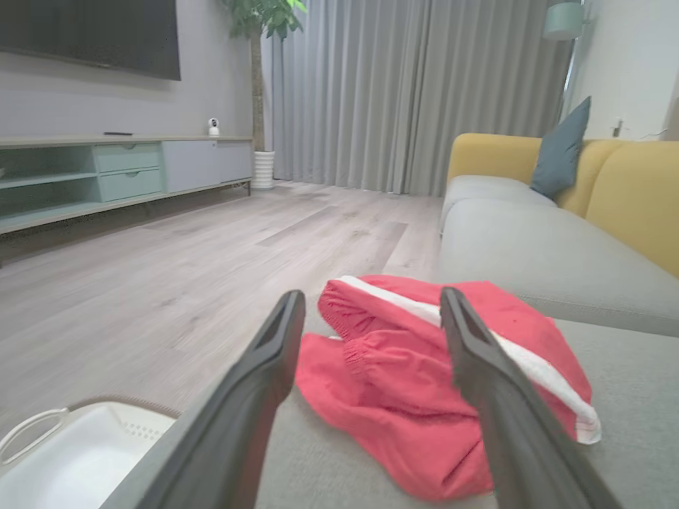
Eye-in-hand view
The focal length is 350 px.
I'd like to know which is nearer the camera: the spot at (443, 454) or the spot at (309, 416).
the spot at (443, 454)
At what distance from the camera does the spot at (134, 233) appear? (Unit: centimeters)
201.6 centimeters
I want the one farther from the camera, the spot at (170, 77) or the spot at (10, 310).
the spot at (170, 77)
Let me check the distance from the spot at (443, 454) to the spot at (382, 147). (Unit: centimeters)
379.0 centimeters
